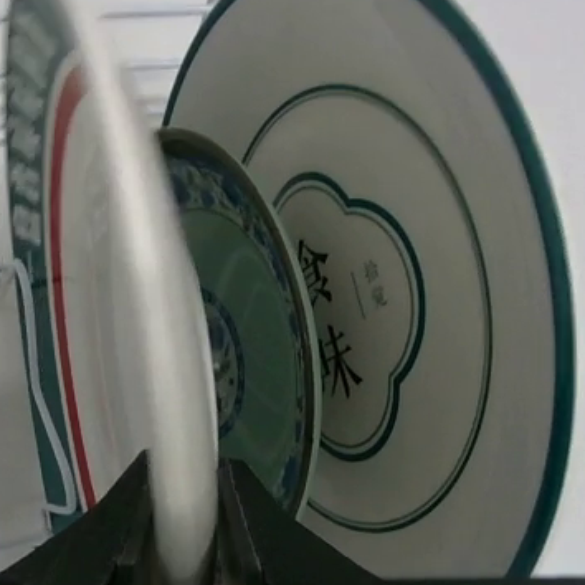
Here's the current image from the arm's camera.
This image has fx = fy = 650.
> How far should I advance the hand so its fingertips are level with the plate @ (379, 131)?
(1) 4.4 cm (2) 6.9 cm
(2)
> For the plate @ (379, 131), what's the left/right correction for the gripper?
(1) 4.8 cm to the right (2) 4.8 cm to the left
(1)
